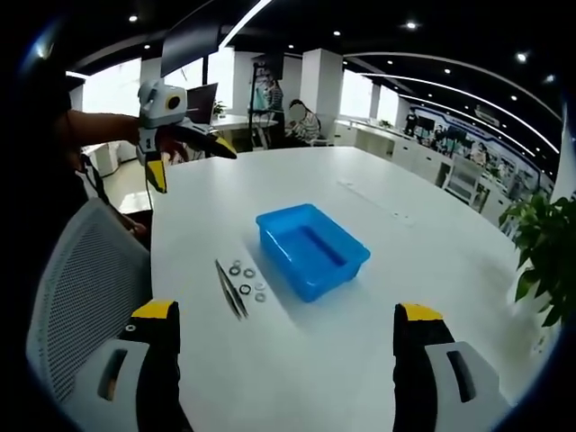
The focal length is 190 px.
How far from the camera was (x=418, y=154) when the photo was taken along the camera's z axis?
2004 millimetres

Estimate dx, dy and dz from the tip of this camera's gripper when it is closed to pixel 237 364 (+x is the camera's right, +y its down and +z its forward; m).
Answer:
(-0.065, 0.106, 0.042)

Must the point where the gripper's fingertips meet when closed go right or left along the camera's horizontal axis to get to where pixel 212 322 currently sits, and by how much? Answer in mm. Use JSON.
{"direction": "left", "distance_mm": 105}

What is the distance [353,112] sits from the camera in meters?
4.485

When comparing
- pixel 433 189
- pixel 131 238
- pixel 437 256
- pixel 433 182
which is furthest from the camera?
pixel 433 182

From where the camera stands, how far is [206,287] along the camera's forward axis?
10.04 inches

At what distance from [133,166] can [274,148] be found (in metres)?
2.946

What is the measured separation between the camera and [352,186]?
1.997 feet

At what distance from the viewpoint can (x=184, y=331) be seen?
0.189 metres

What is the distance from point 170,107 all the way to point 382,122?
5738 mm

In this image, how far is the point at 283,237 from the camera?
366 millimetres

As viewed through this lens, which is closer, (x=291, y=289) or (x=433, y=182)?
(x=291, y=289)

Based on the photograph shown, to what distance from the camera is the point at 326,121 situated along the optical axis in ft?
7.572

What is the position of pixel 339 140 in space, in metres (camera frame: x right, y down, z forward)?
(0.954, -1.502, 3.317)

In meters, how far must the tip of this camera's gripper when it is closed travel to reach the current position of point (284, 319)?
0.125

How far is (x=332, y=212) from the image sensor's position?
46.1 cm

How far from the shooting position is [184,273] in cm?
27.0

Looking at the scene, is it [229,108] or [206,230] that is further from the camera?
[229,108]

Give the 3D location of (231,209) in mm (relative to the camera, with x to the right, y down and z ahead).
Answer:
(-138, -25, 440)

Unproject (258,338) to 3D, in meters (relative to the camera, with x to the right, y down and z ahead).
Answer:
(-0.038, 0.148, 0.201)

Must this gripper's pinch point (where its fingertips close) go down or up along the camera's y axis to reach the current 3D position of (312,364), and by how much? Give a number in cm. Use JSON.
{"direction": "down", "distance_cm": 11.0}

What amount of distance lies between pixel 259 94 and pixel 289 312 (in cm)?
207.4

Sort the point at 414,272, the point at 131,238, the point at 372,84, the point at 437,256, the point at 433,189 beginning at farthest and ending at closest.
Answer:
the point at 372,84, the point at 433,189, the point at 437,256, the point at 414,272, the point at 131,238

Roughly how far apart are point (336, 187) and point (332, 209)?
0.141m

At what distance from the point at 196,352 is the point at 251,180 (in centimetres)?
50.4

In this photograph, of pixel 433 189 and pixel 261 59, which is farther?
pixel 261 59

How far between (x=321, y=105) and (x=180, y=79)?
312.6cm
